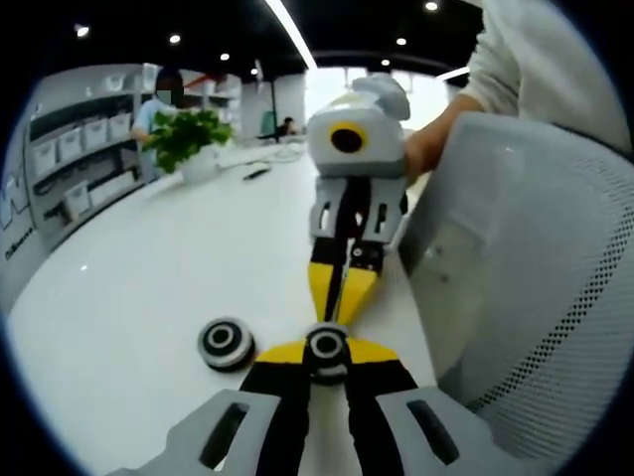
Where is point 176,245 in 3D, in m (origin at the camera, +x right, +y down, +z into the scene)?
(-0.221, 0.011, 0.279)

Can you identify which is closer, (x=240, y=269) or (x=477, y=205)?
(x=477, y=205)

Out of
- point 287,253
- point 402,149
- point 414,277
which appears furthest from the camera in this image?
point 287,253

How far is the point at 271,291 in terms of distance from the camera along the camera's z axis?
19.2 cm

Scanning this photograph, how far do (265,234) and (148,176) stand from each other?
178.6 centimetres

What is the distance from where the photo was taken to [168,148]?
55.6 centimetres

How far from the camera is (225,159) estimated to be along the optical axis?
46.45 inches

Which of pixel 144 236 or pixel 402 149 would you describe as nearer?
pixel 402 149

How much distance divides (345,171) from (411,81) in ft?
18.378

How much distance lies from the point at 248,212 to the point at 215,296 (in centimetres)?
21.3

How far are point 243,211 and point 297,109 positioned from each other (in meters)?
4.875

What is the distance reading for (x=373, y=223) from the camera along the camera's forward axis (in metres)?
0.154

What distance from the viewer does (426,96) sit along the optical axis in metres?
3.790

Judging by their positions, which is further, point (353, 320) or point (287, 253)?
point (287, 253)

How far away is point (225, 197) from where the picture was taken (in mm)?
470

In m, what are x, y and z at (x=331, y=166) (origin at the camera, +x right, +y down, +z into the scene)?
(0.012, -0.059, 0.167)

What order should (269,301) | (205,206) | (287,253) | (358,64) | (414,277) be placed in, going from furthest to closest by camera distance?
1. (358,64)
2. (205,206)
3. (287,253)
4. (414,277)
5. (269,301)

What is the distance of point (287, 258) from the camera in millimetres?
238

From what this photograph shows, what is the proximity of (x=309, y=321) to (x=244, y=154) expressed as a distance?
1.330m

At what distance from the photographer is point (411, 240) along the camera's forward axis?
247mm

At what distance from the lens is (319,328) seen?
133 millimetres

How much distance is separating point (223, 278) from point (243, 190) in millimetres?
348

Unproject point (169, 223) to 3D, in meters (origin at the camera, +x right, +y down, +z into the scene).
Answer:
(-0.309, -0.033, 0.363)
